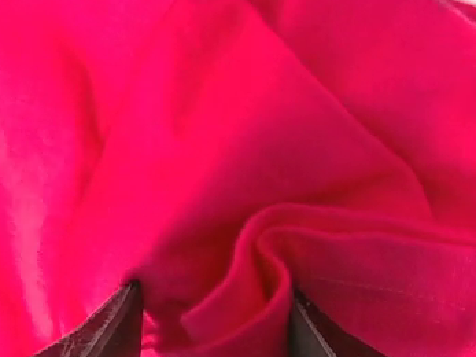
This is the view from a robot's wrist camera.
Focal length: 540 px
how far from the cloth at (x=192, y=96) are the gripper tips right now
[A] 2.8 centimetres [B] 5.5 centimetres [C] 1.5 centimetres [D] 10.7 centimetres
Answer:
[B] 5.5 centimetres
